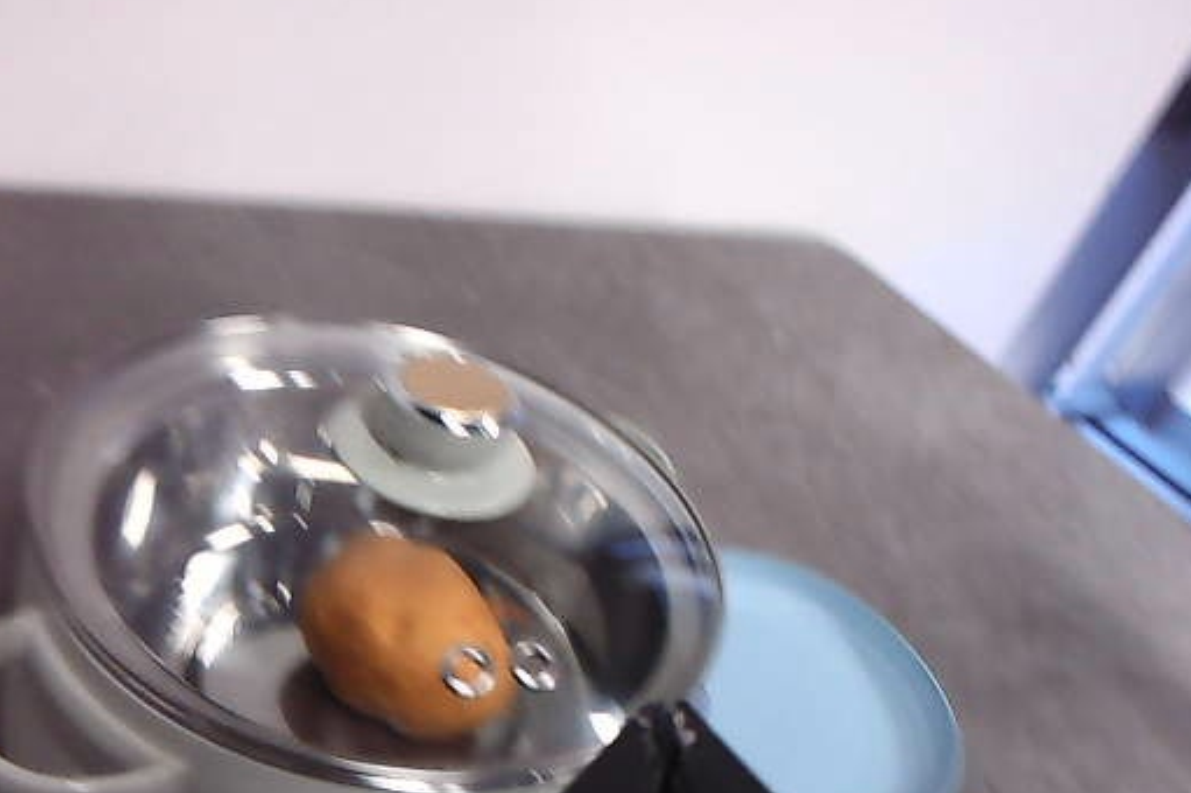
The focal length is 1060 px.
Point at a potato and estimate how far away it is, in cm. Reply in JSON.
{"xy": [392, 609], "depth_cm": 39.3}
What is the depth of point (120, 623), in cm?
30.7
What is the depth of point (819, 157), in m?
1.186
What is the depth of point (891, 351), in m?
1.051
